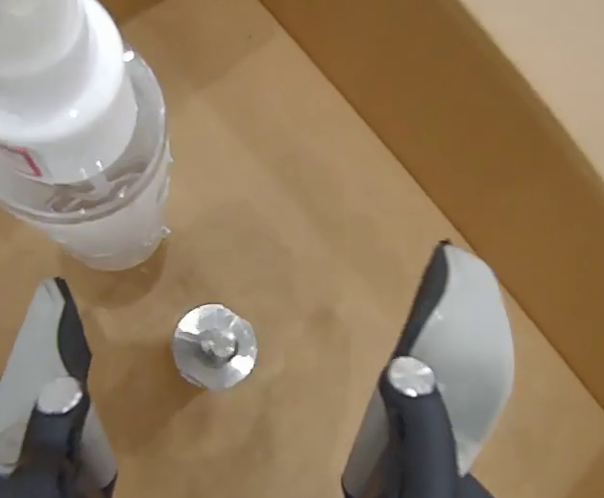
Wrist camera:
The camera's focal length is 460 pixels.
**Question:** what depth is the point at pixel (57, 101) at
Report lengths in meters. Digits only.
**Answer:** 0.059

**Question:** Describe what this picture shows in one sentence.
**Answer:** Your two gripper fingers reach over a brown cardboard surface, with a small shiny silver round object between them and a clear bottle with a white top at the upper left.

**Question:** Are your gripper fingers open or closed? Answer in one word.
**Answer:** Open

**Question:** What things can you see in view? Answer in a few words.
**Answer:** Clear bottle with white top, small silver round object, cardboard box, gripper fingers

**Question:** 0.03 m — is the point at (57, 417) closer than that to the camera? True or false?
**Answer:** False

**Question:** For this image, is the camera closer to the point at (363, 96) or not, when compared with the point at (75, 289)? True or false?
**Answer:** False

